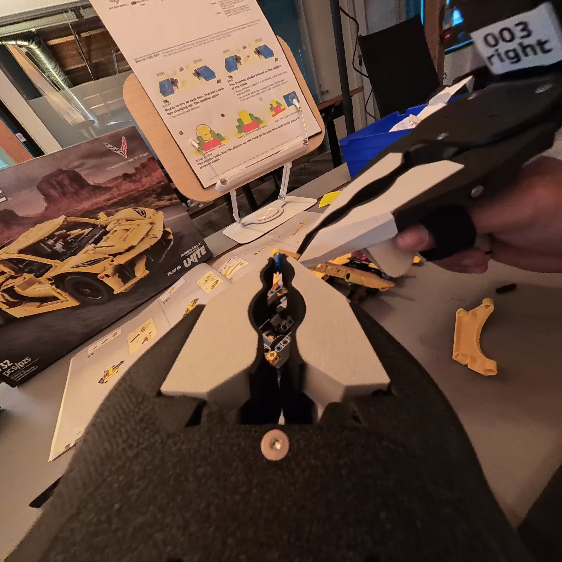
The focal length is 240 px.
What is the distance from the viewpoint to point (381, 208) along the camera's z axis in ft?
0.435

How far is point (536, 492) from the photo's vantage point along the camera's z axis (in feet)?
0.409

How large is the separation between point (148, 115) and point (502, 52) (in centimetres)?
47.8

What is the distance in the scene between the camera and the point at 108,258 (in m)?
0.407

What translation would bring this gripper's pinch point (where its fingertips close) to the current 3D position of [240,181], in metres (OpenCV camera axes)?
(-0.079, -0.178, 0.305)

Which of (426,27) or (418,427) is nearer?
(418,427)

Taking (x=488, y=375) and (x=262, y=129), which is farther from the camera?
(x=262, y=129)

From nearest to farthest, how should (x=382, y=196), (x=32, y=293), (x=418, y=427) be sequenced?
(x=418, y=427)
(x=382, y=196)
(x=32, y=293)

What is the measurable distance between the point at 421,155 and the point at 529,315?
0.167 metres

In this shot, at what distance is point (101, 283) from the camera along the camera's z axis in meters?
0.407

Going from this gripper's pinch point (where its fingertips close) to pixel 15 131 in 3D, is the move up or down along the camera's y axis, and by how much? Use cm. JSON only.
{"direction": "up", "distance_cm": 63.5}

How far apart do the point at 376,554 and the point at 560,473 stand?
165 mm

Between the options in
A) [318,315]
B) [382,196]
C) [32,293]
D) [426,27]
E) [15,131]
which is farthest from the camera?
[426,27]

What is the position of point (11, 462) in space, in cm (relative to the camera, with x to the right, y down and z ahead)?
(-29.5, 19.9, 25.8)

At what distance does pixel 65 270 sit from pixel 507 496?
1.785 ft

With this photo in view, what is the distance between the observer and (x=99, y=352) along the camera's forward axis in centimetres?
36.8

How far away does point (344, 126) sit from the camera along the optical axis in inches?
160.89

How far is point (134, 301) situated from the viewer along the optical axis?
446 mm

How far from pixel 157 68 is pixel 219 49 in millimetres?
123

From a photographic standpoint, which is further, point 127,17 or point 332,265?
point 127,17

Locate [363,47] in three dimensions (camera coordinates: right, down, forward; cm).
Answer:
(37.5, -106.4, 107.3)

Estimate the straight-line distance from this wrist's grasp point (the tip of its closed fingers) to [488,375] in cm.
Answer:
17.6

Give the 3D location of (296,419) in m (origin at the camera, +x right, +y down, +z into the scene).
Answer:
(0.012, 0.108, 0.184)

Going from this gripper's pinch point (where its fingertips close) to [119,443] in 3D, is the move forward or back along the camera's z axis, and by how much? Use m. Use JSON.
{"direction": "back", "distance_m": 0.100}

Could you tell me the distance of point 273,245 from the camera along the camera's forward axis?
1.522ft

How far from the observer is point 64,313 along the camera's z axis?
0.386 meters

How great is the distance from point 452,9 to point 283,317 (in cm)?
494.2
